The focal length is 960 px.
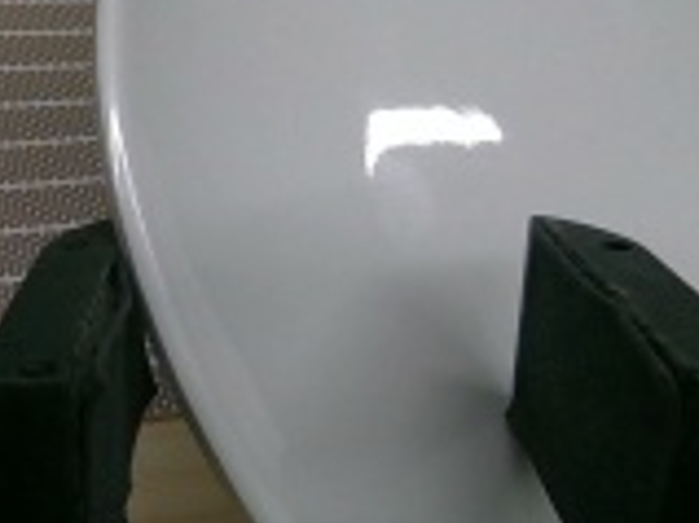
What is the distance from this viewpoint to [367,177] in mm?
115

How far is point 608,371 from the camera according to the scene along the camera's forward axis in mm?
84

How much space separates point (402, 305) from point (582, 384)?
2.3 cm

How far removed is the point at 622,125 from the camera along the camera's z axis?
0.148 m

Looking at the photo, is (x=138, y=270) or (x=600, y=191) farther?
(x=600, y=191)

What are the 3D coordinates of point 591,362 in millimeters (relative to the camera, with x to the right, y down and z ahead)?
(21, 9, 86)

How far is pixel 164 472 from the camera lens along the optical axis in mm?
192

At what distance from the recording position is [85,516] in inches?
2.89

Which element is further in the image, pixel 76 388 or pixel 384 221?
pixel 384 221

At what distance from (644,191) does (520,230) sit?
31 millimetres

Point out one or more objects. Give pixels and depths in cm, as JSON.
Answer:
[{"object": "plate", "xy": [639, 10], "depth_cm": 16.4}]

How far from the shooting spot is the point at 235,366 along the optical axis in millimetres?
94

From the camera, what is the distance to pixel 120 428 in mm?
83

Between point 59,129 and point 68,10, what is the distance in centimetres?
4.3

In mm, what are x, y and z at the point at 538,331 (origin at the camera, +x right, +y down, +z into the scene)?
(18, 7, 97)

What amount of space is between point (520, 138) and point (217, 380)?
6.3cm

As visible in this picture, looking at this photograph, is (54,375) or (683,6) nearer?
(54,375)

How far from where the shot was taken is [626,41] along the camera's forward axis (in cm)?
15.8
